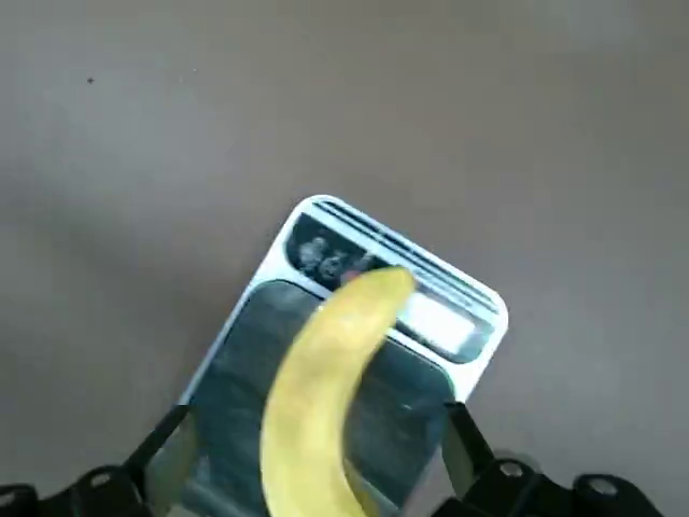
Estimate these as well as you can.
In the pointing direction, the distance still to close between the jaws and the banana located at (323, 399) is 55 millimetres.
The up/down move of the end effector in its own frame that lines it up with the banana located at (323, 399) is 23 millimetres down.
